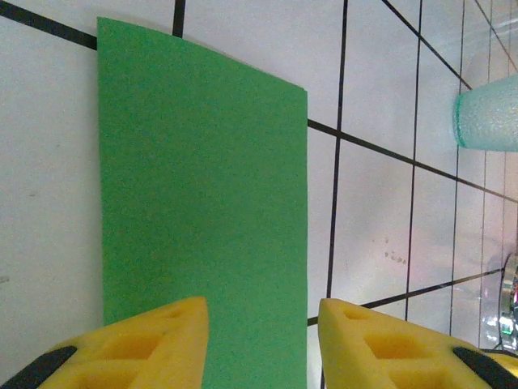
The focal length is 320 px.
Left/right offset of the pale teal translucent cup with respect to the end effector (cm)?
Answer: Right by 19.7 cm
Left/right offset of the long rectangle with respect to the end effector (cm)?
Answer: Left by 2.2 cm
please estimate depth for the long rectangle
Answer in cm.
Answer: 12.0 cm
